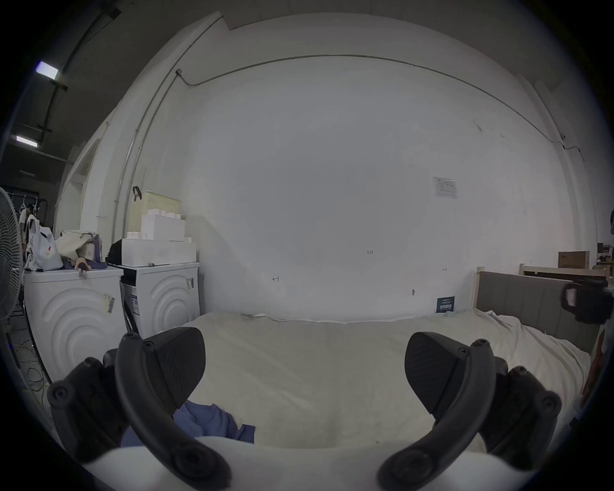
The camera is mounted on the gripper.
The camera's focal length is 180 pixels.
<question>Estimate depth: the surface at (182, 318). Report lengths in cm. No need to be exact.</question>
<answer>Roughly 96 cm.</answer>
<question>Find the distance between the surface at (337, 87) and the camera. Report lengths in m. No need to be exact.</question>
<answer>Roughly 1.24 m from the viewpoint.</answer>
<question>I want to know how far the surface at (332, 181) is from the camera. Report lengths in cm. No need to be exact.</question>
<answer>I'd say 122 cm.</answer>
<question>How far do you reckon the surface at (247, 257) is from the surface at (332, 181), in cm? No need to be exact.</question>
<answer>About 82 cm, straight-line.</answer>
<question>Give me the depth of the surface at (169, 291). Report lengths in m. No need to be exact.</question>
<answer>That's 0.87 m.</answer>
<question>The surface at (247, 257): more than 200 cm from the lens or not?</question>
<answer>No.</answer>
